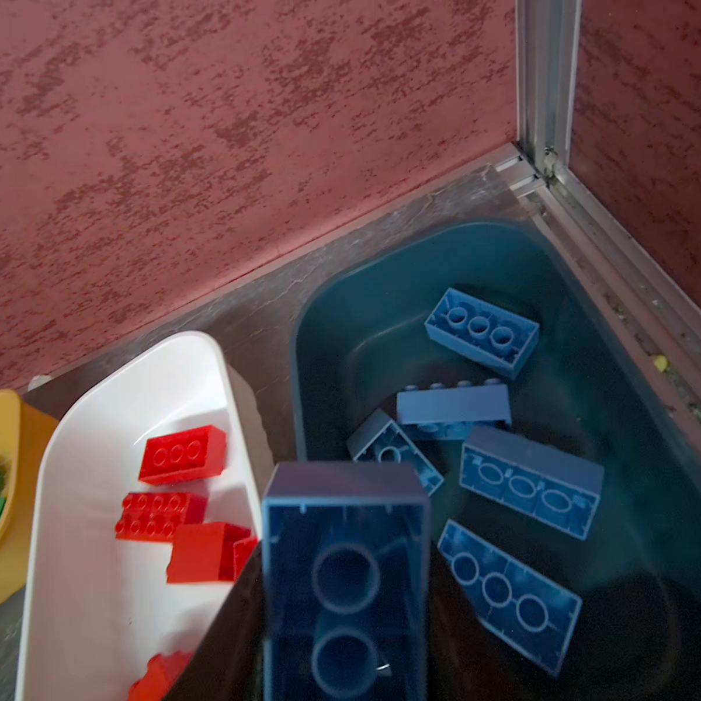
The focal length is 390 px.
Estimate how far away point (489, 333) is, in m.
0.254
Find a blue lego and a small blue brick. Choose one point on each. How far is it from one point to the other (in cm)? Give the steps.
Blue lego: pixel (347, 514), depth ~ 7.5 cm
Small blue brick: pixel (436, 415), depth ~ 23.0 cm
Difference in the image plane ~ 5.6 cm
Depth difference = 23.0 - 7.5 = 15.5 cm
Straight-line distance = sqrt(difference in the image plane**2 + depth difference**2) = sqrt(5.6**2 + 15.5**2) = 16.5 cm
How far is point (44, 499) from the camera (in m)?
0.276
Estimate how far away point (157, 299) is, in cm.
44.6
